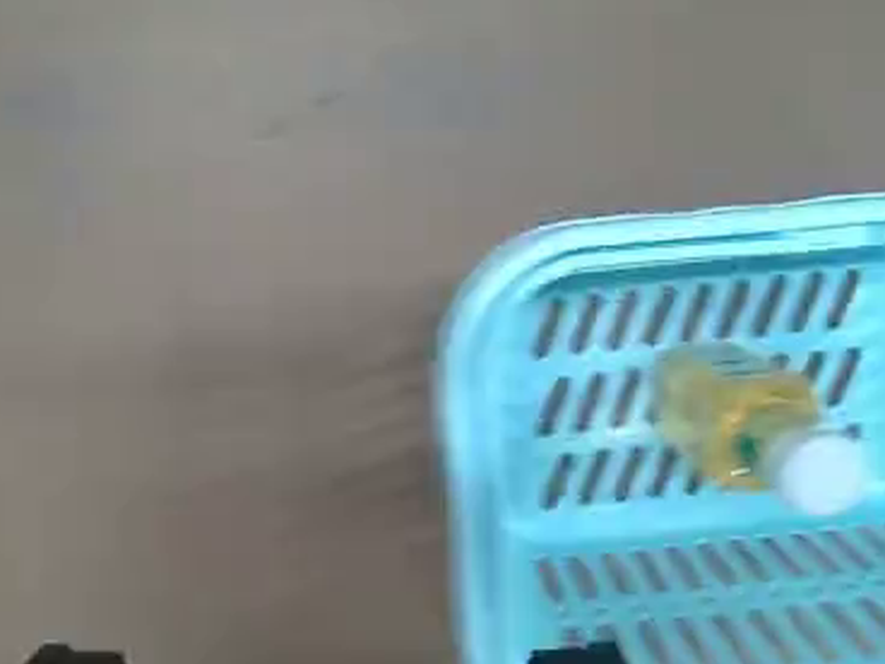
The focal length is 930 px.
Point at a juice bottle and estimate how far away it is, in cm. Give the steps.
Location: (746, 419)
Opposite edges: (734, 488), (786, 372)
Size in the image = sqrt((786 - 734)**2 + (488 - 372)**2) = 127 px
Physical size ~ 6.3 cm
Distance from the camera = focal length * physical size / size in the image = 930 * 6.3 / 127 = 46.1 cm
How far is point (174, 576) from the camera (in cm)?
56.8
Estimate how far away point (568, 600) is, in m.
0.502
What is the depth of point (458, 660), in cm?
58.6
